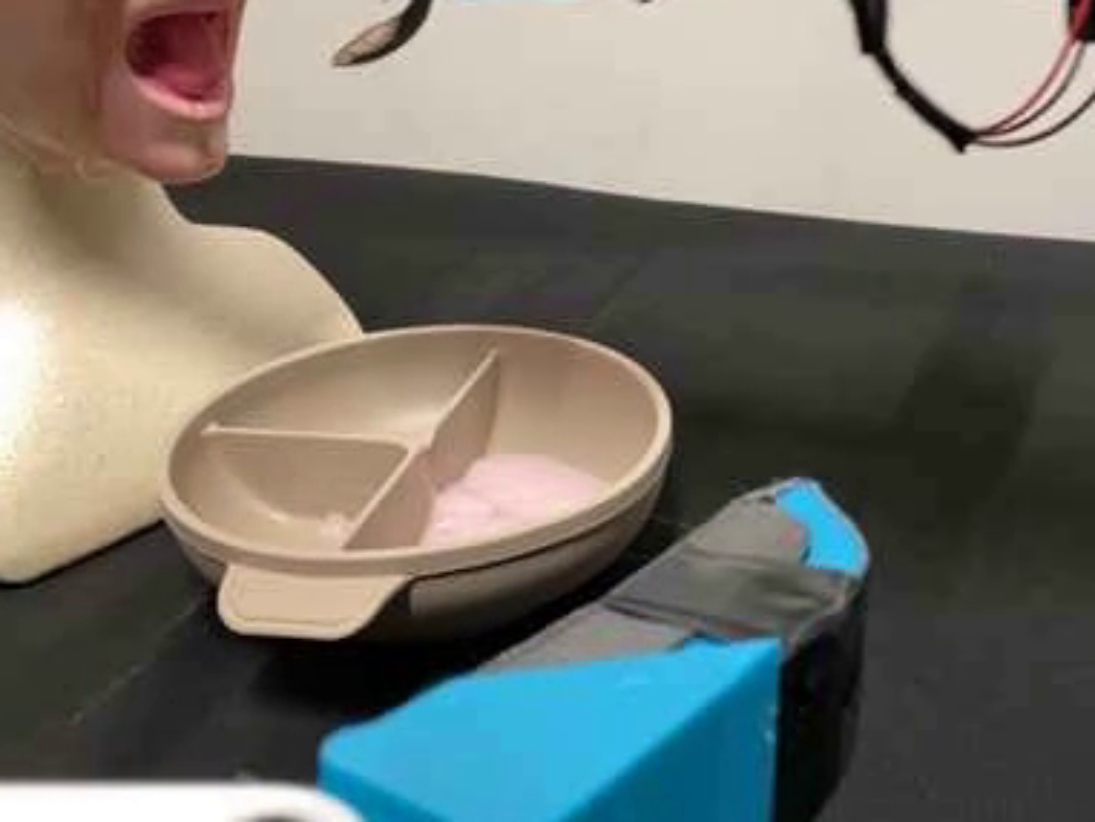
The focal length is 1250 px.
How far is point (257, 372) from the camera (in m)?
0.463
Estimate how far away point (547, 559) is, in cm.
36.2
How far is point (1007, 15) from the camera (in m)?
0.656
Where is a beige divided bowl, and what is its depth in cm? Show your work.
Location: (303, 484)
Edges: (165, 484), (659, 484)
Apparent span = 659 - 165 = 494 px
Real span ≈ 15.9 cm
Depth = focal length · real span / apparent span = 1250 · 15.9 / 494 = 40.2 cm
